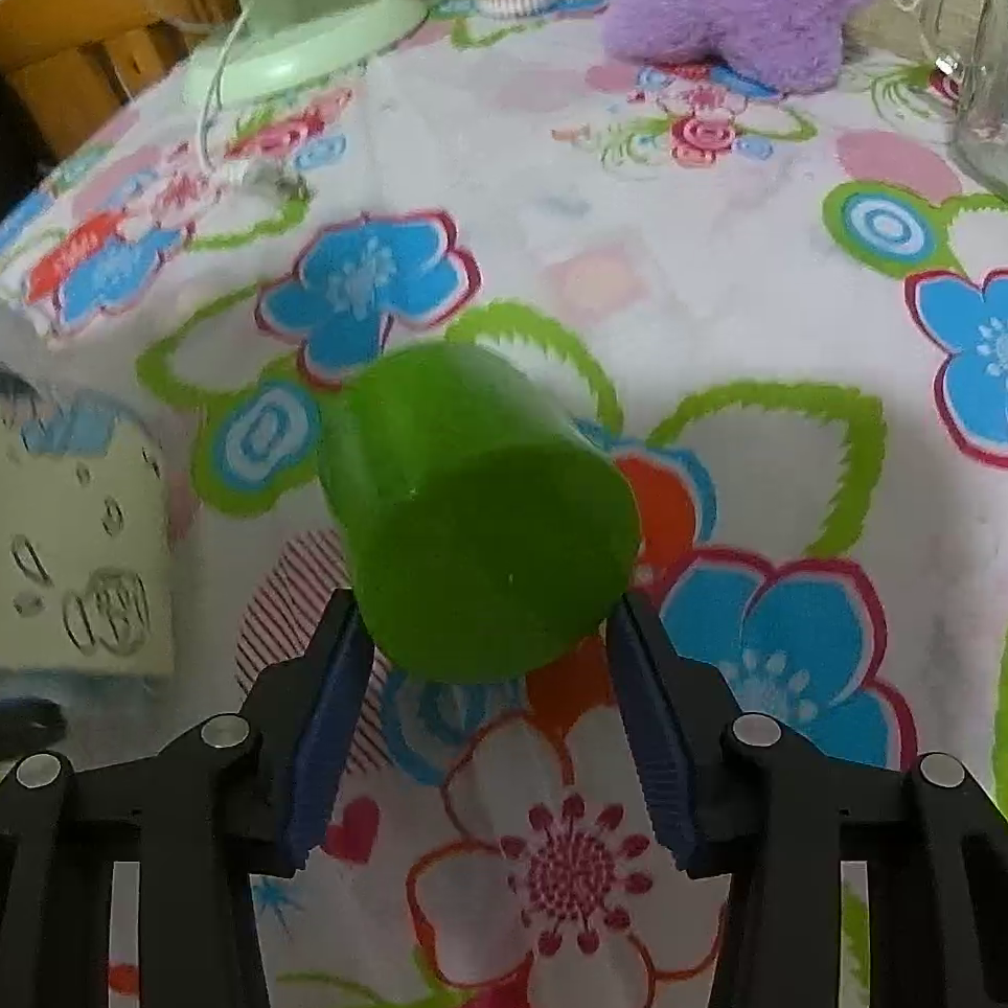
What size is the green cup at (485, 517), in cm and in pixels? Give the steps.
Physical size ≈ 6.4 cm
Opposite edges: (431, 343), (533, 668)
Size in the image = √((533 - 431)² + (668 - 343)²) = 341 px
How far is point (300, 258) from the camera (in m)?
0.224
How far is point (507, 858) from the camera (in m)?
0.112
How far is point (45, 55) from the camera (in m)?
0.553
